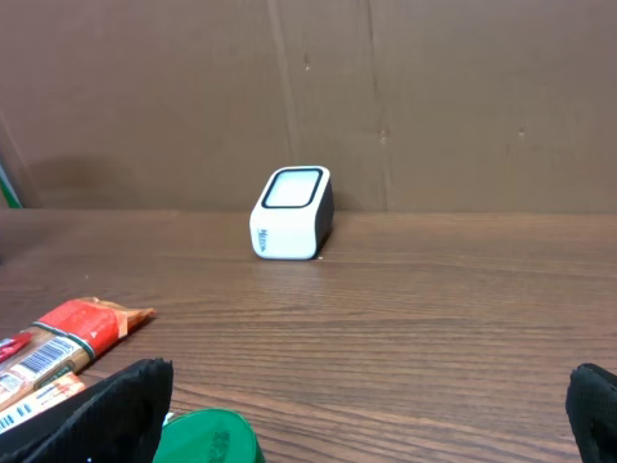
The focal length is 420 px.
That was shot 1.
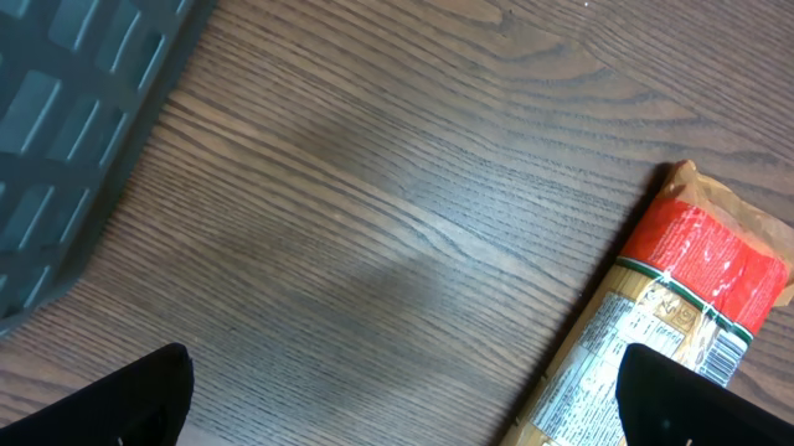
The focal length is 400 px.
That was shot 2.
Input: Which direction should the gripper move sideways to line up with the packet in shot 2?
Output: right
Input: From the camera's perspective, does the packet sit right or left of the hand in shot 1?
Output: left
